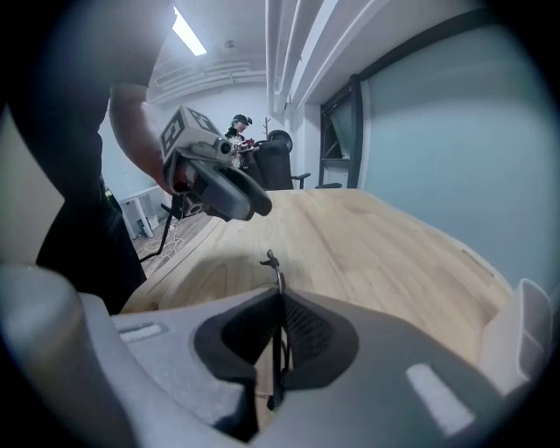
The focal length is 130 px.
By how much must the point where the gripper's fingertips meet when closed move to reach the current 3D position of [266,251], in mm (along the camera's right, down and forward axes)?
(-21, 1, 143)

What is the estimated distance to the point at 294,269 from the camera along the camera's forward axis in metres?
0.207

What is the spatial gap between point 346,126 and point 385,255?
184.7cm

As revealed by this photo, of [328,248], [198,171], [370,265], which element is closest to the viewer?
[198,171]

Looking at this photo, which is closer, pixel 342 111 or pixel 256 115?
pixel 342 111

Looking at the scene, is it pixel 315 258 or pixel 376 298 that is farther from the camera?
pixel 315 258

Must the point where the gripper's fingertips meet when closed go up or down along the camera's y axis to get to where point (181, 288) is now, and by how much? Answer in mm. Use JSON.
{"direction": "down", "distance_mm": 48}

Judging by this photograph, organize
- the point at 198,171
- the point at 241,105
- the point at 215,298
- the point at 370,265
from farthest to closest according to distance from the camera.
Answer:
the point at 241,105
the point at 370,265
the point at 215,298
the point at 198,171

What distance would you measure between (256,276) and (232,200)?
0.407 feet

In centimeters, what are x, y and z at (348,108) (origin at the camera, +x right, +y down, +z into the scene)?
(77.9, -133.2, 113.4)

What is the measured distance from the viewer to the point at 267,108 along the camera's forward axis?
2236mm

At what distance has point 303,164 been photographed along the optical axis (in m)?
2.011

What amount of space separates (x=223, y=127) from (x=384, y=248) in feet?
10.910

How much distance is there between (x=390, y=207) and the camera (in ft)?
1.479

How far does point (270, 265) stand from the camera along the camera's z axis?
206 mm

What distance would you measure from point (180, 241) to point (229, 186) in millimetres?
2023

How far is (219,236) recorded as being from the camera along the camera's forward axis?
0.301 metres

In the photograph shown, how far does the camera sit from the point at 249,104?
2.179 meters

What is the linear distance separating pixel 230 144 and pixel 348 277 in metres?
0.279

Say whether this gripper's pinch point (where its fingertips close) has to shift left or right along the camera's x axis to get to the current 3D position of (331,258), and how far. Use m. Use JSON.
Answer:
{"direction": "right", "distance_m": 0.096}

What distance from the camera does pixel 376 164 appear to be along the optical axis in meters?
0.948

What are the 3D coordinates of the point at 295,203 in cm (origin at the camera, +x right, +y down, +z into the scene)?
(5.5, -7.7, 50.4)

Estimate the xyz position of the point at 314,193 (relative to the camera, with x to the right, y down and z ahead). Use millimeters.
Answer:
(166, -147, 637)

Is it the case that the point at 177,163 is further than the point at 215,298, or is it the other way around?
the point at 215,298

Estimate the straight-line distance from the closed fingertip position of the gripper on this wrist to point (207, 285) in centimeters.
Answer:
13.1

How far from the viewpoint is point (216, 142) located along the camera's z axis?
17.4 centimetres

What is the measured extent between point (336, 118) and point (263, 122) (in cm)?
158.1
